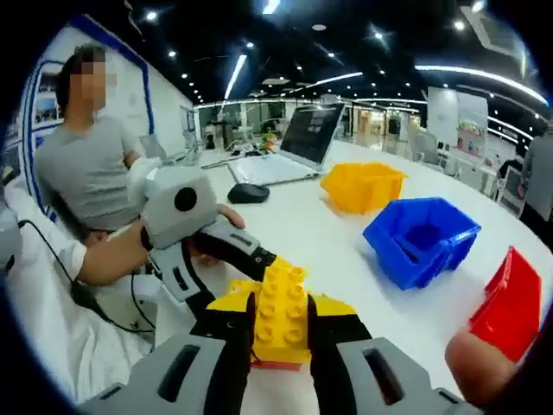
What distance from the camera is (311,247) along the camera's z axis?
26.8 cm

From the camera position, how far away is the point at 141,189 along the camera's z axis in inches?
5.03

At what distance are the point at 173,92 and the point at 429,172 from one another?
555.5 centimetres

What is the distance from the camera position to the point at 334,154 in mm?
892

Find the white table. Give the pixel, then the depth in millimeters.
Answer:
(311, 229), 310 millimeters

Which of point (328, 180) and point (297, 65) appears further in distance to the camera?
point (297, 65)

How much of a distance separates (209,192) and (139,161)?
3.23 inches

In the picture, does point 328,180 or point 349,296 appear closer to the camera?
point 349,296

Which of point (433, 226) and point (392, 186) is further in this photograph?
point (392, 186)

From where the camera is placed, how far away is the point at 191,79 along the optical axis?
3693 millimetres

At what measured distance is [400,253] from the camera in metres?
0.178

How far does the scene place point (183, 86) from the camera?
157.91 inches

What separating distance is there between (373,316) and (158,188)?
0.244 meters

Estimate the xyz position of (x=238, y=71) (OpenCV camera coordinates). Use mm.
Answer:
(-1103, -3603, 3680)

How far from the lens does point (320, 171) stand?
53.9cm

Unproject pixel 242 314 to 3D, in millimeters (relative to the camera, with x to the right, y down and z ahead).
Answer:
(-18, 51, 77)

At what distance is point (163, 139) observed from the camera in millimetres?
3217

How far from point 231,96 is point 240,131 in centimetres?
157.7
